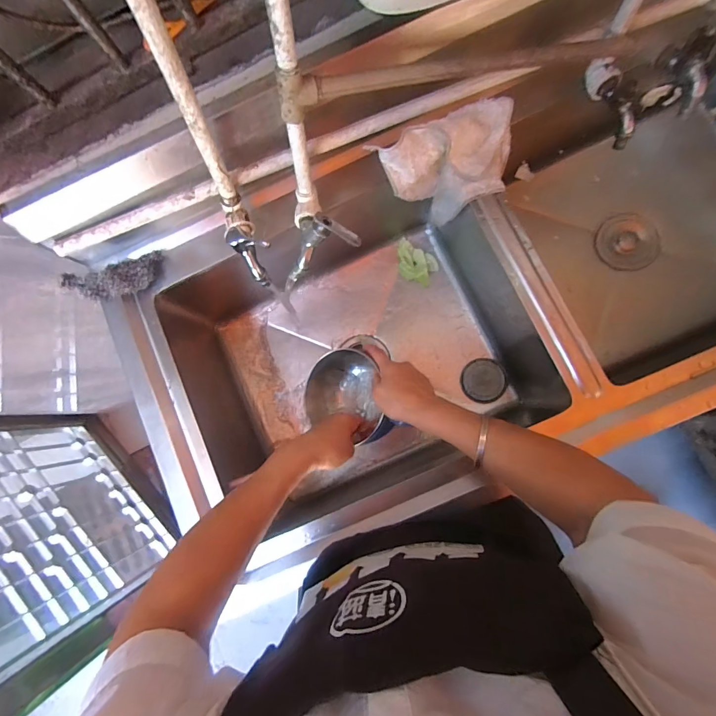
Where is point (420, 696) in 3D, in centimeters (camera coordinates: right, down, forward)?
(3.3, 17.8, 19.7)

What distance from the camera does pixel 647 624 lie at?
19.8 cm

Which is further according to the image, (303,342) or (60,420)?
(60,420)

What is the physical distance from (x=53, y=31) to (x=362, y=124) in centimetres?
39.2

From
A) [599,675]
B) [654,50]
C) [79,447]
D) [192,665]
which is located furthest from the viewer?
[79,447]

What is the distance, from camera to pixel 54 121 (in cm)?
48.8

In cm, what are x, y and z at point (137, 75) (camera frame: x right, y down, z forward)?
(-28.6, -36.6, 48.6)

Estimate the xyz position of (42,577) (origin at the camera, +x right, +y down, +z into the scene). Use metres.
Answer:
(-0.704, 0.489, 0.835)

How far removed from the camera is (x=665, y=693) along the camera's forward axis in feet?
0.567

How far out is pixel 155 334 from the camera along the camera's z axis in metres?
0.574

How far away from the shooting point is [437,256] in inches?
30.25

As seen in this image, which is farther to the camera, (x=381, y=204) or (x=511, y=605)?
(x=381, y=204)

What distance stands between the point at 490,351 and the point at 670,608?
563 millimetres

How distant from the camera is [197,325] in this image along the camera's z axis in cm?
70.9

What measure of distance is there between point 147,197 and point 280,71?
9.74 inches

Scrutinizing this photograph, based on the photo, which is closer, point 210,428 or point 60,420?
point 210,428

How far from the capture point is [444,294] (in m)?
0.758

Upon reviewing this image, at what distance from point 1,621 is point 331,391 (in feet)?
2.606

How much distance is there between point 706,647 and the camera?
0.177 m

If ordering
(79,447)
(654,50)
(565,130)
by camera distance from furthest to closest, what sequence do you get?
(79,447)
(565,130)
(654,50)

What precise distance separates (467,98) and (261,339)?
55.0 cm

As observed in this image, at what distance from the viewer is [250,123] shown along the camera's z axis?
482 mm

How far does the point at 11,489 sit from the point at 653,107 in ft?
5.284
